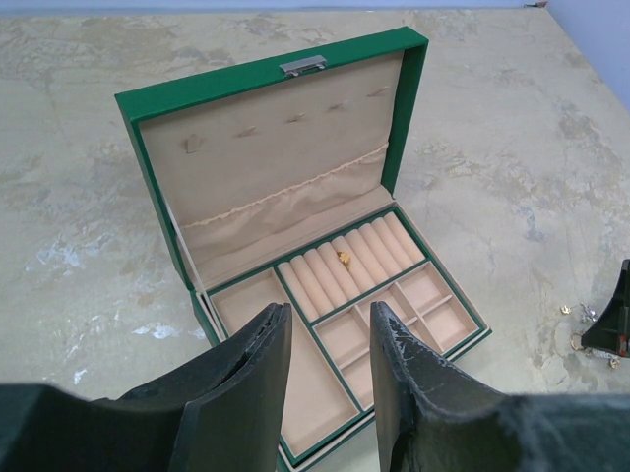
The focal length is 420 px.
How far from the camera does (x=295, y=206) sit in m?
0.387

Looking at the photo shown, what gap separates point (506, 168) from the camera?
1.915 ft

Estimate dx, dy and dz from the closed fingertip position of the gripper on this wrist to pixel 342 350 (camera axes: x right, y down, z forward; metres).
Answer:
(0.019, 0.076, 0.229)

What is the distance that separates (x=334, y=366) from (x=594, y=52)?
813 mm

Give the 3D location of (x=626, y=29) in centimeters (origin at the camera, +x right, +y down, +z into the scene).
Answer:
(55.8, -37.2, 70.7)

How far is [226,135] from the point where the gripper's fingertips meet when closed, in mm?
190

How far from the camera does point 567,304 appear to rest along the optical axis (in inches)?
19.45

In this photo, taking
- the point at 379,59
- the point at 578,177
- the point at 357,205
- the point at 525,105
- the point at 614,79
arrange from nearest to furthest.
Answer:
the point at 379,59
the point at 357,205
the point at 578,177
the point at 525,105
the point at 614,79

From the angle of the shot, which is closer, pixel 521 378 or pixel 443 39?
pixel 521 378

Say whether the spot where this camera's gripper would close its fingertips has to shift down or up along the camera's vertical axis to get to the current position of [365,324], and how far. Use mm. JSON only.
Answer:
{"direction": "down", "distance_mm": 53}

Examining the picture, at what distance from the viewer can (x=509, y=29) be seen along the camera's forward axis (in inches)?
29.86

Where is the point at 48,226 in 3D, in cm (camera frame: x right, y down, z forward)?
(-25.8, -0.9, 43.2)

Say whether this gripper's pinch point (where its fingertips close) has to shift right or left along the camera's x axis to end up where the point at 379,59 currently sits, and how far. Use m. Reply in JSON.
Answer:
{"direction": "right", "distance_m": 0.045}

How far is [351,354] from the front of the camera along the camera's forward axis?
14.82 inches

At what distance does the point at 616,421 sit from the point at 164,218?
1.003 feet

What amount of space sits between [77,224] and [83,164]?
73 mm

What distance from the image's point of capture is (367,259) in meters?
0.413

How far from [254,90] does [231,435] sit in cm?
24.9

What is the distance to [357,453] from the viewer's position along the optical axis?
38.0 centimetres

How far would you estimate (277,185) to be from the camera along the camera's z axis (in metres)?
0.365

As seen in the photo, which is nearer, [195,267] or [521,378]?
[195,267]

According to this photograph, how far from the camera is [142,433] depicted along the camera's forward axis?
1.80 inches

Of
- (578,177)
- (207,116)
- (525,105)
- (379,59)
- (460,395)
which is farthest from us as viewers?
(525,105)

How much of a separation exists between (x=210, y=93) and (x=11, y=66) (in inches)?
15.53

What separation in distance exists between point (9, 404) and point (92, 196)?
0.472m

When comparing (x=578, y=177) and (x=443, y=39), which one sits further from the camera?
(x=443, y=39)

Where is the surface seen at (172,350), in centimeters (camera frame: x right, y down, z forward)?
(-12.9, 10.5, 39.7)
